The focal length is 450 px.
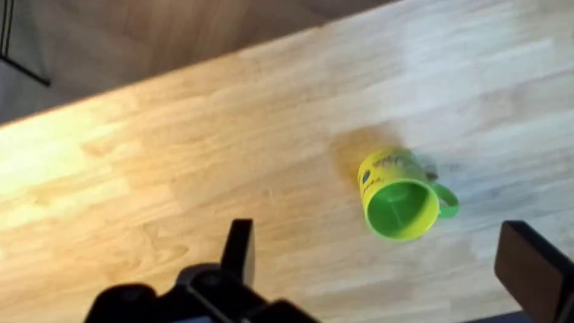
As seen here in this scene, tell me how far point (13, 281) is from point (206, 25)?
2.735 feet

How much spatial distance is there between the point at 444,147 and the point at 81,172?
0.486m

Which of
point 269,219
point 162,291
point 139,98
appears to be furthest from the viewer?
point 162,291

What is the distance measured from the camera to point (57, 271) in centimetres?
69.8

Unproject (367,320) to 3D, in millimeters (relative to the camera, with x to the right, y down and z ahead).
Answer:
(130, 257, 724)

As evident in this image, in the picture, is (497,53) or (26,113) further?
(26,113)

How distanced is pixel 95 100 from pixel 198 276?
0.524 metres

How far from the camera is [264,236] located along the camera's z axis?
0.658m

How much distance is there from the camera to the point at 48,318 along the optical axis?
74.2 centimetres

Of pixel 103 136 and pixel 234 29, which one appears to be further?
pixel 234 29

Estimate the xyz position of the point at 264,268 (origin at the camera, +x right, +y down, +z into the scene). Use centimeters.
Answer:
(-3.4, 16.3, 68.4)

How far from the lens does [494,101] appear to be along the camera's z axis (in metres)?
0.563

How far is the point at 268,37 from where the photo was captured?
4.248 ft

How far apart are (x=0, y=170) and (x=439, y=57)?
0.592 m

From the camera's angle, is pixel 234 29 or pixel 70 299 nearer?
pixel 70 299

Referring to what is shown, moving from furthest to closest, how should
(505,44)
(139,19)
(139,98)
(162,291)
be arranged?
1. (139,19)
2. (162,291)
3. (139,98)
4. (505,44)

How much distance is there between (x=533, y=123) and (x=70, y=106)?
0.586m

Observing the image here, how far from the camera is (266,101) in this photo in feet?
1.875

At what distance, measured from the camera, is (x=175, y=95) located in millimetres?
572

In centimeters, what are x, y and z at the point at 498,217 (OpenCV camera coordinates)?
(29.7, 8.0, 63.4)

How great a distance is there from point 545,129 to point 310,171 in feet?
0.997

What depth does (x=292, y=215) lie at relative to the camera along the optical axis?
0.641 metres

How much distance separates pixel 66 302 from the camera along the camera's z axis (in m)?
0.725
